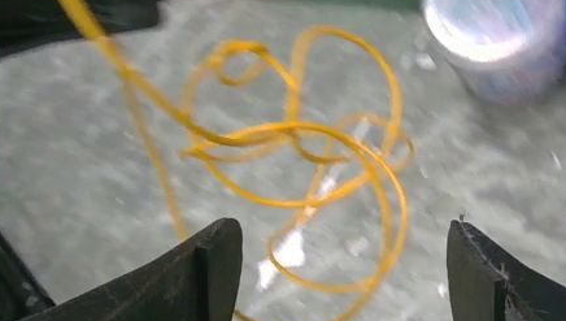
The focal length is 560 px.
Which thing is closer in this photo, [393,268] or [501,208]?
[501,208]

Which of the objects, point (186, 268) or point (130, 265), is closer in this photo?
point (186, 268)

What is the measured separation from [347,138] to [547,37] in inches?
4.87

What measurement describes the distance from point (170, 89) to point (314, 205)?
141 millimetres

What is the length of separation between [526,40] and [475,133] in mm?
65

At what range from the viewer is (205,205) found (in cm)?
34.7

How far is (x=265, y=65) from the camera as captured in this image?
35.0 cm

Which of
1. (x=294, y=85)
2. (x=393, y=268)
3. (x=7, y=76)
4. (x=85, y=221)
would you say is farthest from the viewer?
(x=7, y=76)

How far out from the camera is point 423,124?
11.19 inches

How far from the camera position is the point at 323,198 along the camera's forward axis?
306 mm

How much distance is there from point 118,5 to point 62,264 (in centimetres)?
28.9

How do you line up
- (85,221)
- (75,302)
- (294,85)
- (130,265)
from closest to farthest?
(75,302) → (294,85) → (130,265) → (85,221)

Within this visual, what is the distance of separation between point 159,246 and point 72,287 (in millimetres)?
76

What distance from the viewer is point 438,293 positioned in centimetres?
25.9

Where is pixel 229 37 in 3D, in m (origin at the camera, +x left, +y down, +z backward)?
(0.033, -0.079, -0.371)

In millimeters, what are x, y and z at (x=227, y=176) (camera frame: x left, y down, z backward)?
(32, 9, -344)

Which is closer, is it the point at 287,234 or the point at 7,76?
the point at 287,234

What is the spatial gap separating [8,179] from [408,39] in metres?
0.322

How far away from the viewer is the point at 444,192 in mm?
270

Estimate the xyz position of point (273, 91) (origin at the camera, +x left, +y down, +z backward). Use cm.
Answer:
(0.5, -4.1, -34.2)

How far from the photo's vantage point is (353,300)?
0.924 feet

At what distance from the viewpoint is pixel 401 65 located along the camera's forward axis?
299 mm

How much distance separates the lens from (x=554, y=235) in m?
0.237
